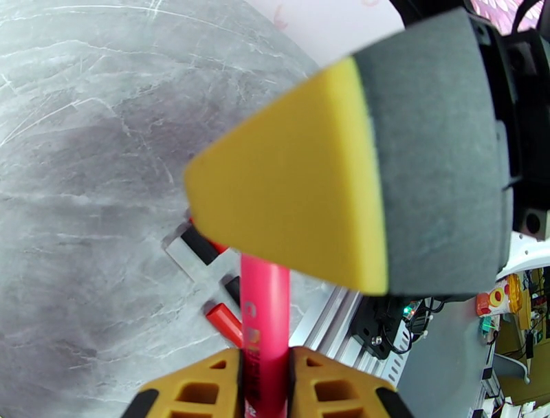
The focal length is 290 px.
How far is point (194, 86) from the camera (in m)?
0.28
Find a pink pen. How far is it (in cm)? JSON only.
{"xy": [265, 309], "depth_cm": 7.9}
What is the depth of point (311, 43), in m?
0.47
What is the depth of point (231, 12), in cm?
38.3
